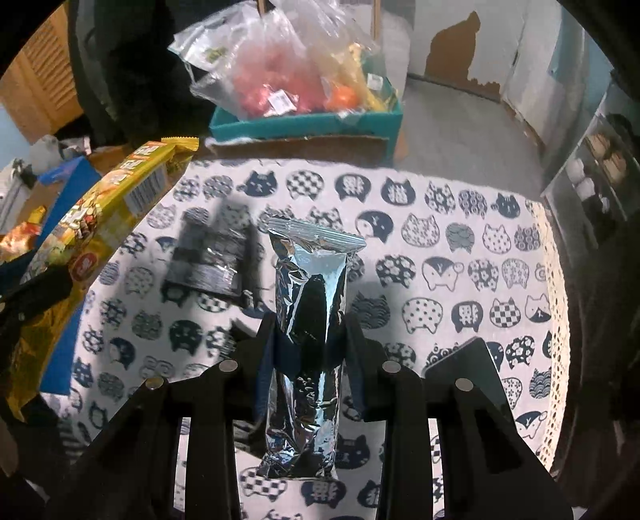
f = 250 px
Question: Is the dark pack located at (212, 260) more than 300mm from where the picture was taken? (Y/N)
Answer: N

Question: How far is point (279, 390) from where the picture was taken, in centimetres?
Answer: approx. 9.9cm

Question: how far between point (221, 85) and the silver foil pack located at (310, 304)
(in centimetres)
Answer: approx. 37.9cm

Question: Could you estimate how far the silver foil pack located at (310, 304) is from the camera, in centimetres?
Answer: approx. 10.2cm

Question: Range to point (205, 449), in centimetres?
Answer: approx. 4.2cm

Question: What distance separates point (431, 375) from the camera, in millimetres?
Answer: approx. 182mm

